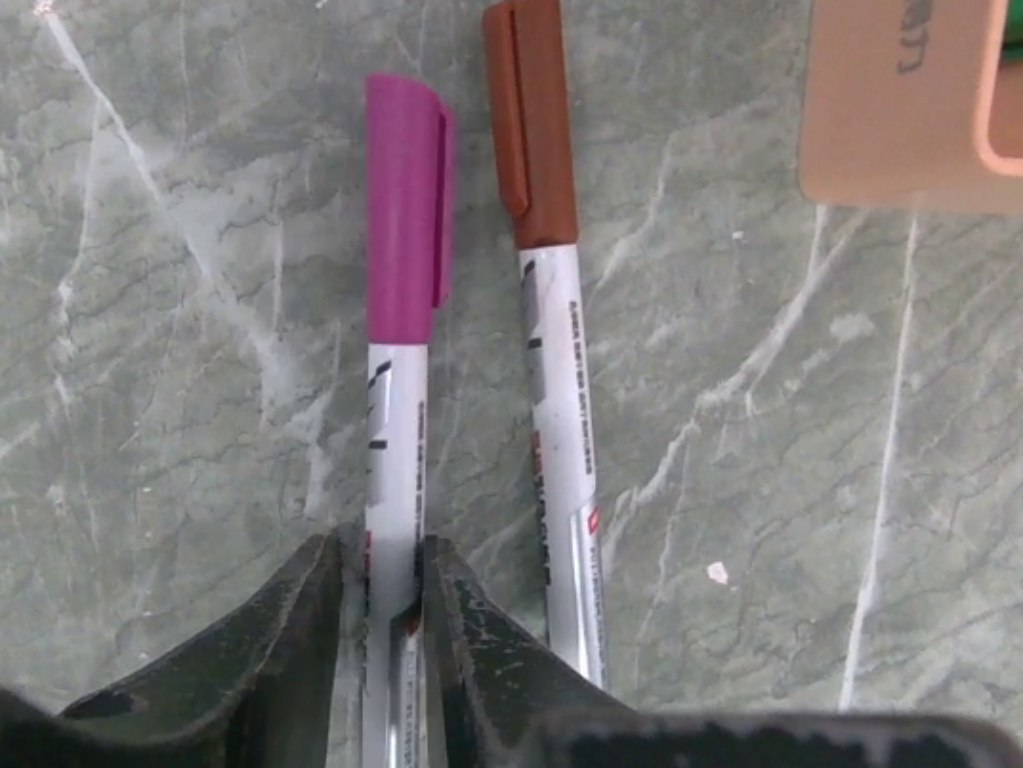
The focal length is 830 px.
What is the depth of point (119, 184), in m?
0.136
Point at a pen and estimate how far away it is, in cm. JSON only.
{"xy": [512, 29], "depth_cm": 13.1}
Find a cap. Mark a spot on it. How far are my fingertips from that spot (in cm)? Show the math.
Where the fingertips would meet: pixel (383, 547), depth ~ 14.9 cm
Cap: pixel (411, 119), depth ~ 12.8 cm
Forward = object depth - fingertip depth = 12.8 - 14.9 = -2.1 cm
Right of the fingertips ~ 0.5 cm
Down from the fingertips ~ -6.9 cm
Straight-line distance = sqrt(forward**2 + right**2 + down**2) = sqrt((-2.1)**2 + 0.5**2 + (-6.9)**2) = 7.2 cm
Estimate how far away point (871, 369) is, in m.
0.161
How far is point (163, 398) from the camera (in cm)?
14.4
